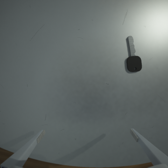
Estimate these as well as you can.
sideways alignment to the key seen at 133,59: 6.4 cm to the right
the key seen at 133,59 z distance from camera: 14.6 cm
